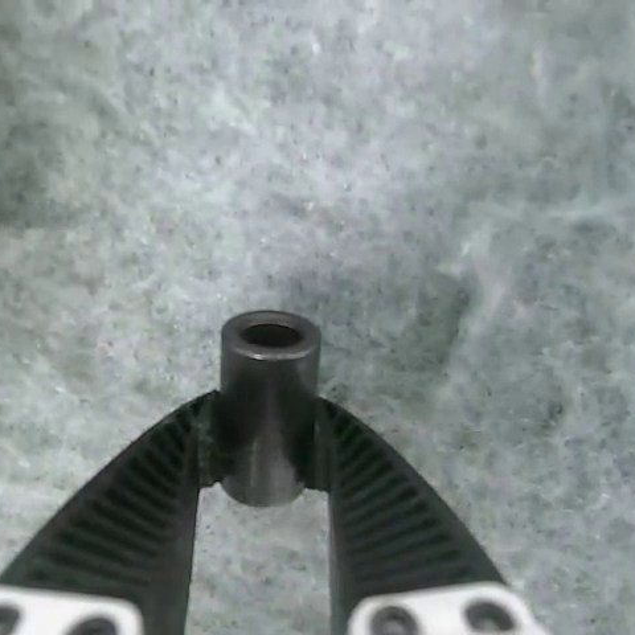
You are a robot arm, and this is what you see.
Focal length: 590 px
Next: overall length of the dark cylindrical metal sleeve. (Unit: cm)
3.9 centimeters

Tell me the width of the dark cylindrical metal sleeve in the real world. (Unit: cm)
1.9 centimeters

